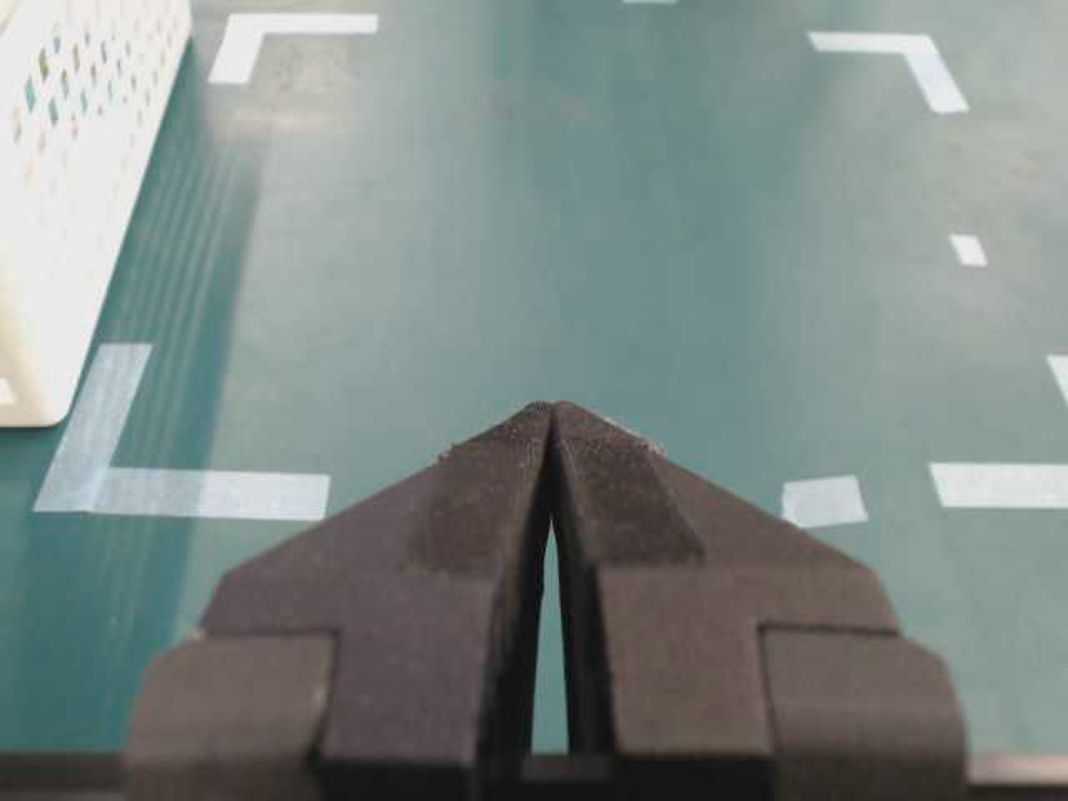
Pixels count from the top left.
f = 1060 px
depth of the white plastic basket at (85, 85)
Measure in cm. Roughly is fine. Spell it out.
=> thirty-five centimetres
